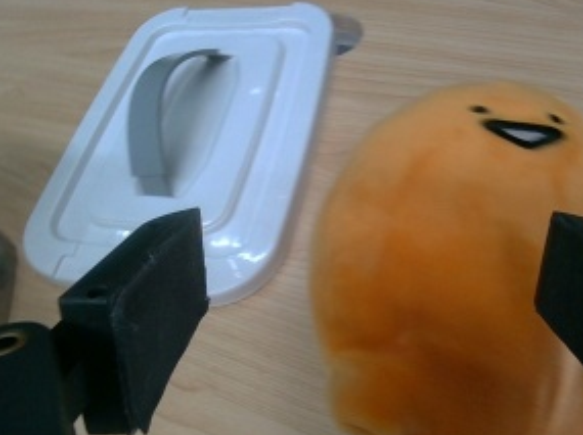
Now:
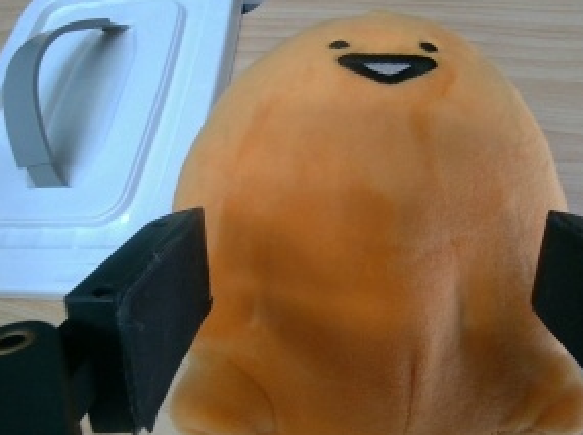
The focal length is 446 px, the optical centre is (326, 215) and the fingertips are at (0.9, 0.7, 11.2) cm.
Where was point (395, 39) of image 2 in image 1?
[527, 110]
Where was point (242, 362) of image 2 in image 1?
[394, 373]
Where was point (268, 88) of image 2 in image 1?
[420, 141]
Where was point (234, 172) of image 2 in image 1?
[394, 210]
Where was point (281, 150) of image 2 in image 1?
[440, 196]
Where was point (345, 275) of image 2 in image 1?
[497, 307]
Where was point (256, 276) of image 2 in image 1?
[412, 301]
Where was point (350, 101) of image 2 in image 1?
[499, 160]
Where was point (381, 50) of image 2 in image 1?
[518, 118]
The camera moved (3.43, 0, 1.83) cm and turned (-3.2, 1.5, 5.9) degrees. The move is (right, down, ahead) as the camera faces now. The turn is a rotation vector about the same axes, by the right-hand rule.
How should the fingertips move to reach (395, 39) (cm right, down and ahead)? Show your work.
In image 1: (527, 110)
Lens distortion: small
Without the rotation = (527, 110) rotated by (3.2, -1.5, -5.9) degrees = (503, 65)
Parallax in x = 503 - 395 = 108 px
Pixels from centre = 503 - 326 = 177 px
Depth = (focal length * move right - pixels from centre * move ahead) / parallax = (446 * 3.43 - 177 * 1.83) / 108 = (1529.78 - 323.91) / 108 = 1205.87 / 108 = 11.2 cm
Right of the camera = (x - centre x) * depth / focal length = (395 - 326) * 11.2 / 446 = 1.7 cm
Down from the camera = (y - centre y) * depth / focal length = (39 - 215) * 11.2 / 446 = -4.4 cm
From the fingertips = (right, down, depth) - fingertips = (1.7, -4.4, 11.2) - (0.9, 0.7, 11.2) = (0.8, -5.1, 0.0) cm
Between the fingers? no
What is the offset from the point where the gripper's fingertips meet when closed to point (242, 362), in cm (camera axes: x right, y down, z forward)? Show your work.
In image 1: (394, 373)
Lens distortion: small
Without the rotation = (394, 373) rotated by (3.2, -1.5, -5.9) degrees = (395, 338)
Parallax in x = 395 - 242 = 153 px
Pixels from centre = 395 - 326 = 69 px
Depth = (focal length * move right - pixels from centre * move ahead) / parallax = (446 * 3.43 - 69 * 1.83) / 153 = (1529.78 - 126.27) / 153 = 1403.51 / 153 = 9.2 cm
Right of the camera = (x - centre x) * depth / focal length = (242 - 326) * 9.2 / 446 = -1.7 cm
Down from the camera = (y - centre y) * depth / focal length = (362 - 215) * 9.2 / 446 = 3.0 cm
From the fingertips = (right, down, depth) - fingertips = (-1.7, 3.0, 9.2) - (0.9, 0.7, 11.2) = (-2.6, 2.3, -2.0) cm
Between the fingers? maybe
